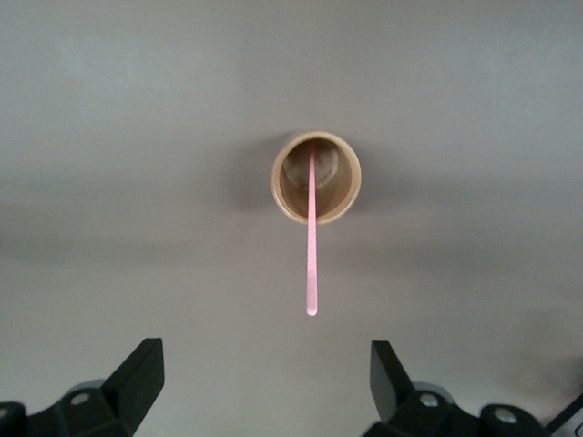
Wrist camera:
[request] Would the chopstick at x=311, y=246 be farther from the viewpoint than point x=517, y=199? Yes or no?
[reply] No.
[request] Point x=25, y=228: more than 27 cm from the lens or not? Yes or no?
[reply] Yes.
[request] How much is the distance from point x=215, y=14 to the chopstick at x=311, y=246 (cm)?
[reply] Roughly 27.9 cm in a straight line.
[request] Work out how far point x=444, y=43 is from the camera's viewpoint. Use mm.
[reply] Around 389 mm.
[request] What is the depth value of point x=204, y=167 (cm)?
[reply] I'd estimate 43.1 cm.
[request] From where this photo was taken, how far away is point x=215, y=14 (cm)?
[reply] The camera is 38.1 cm from point x=215, y=14.
